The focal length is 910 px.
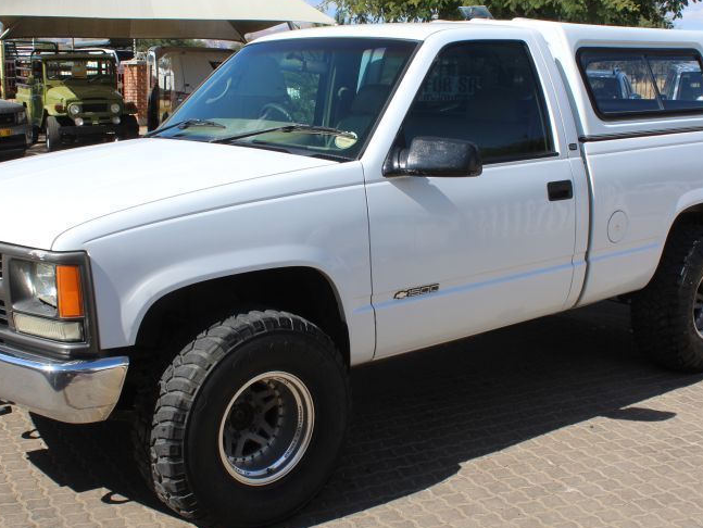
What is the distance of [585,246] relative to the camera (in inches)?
188

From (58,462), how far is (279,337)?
154 cm

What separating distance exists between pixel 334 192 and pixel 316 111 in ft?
2.25

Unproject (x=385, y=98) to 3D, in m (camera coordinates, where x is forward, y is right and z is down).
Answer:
(4.13, 0.15, -0.75)

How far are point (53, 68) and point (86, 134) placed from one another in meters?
1.77

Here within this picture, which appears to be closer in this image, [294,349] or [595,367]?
[294,349]

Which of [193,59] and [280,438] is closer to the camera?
[280,438]

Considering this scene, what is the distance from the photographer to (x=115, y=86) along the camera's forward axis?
17996 mm

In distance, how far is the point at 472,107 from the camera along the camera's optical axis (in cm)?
445

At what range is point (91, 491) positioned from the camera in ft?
13.4

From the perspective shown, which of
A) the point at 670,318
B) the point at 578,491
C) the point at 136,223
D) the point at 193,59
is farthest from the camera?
the point at 193,59

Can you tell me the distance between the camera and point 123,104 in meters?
17.8

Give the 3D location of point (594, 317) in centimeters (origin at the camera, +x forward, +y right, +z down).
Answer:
(724, 193, 43)

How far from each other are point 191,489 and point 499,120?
2331 millimetres

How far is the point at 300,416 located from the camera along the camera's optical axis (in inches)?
149

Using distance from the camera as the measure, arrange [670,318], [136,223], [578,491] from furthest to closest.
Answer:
[670,318] → [578,491] → [136,223]

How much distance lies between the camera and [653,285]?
5.55 meters

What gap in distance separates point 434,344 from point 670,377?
2239 millimetres

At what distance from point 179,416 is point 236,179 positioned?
95cm

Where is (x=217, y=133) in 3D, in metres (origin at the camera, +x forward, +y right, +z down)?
(4.47, -0.66, -0.64)

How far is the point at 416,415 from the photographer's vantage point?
5077mm

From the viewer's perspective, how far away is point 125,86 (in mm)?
29290
